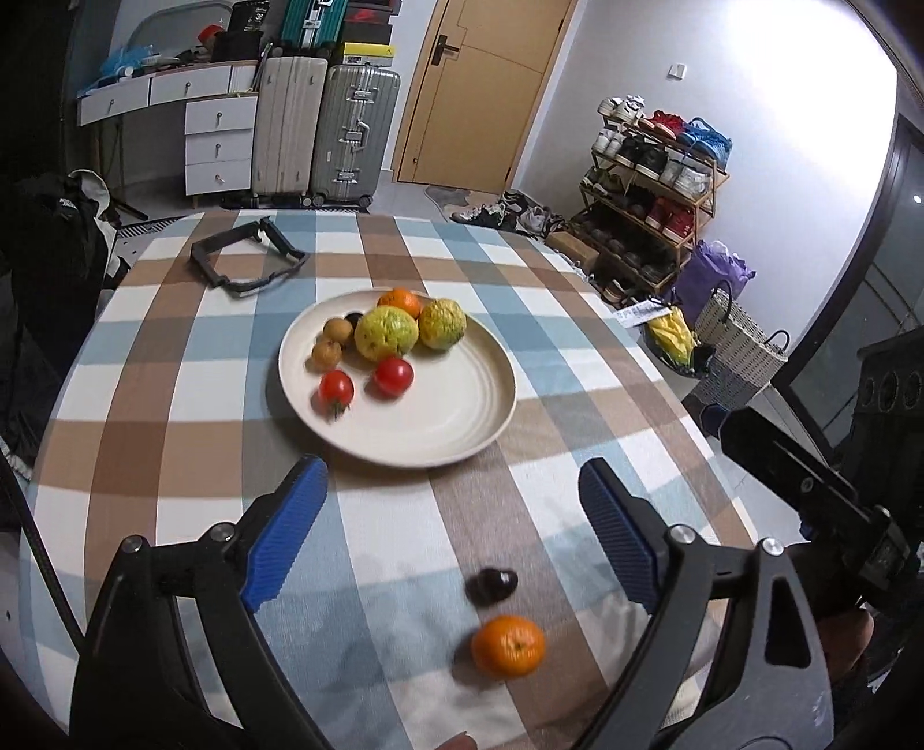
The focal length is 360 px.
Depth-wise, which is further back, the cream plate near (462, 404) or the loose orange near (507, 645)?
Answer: cream plate
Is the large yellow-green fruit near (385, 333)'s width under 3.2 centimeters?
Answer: No
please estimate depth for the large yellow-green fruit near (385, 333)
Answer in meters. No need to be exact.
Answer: 0.28
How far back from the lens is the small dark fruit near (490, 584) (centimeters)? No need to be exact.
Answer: 18
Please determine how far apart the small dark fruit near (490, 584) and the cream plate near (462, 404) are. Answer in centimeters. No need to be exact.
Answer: 15
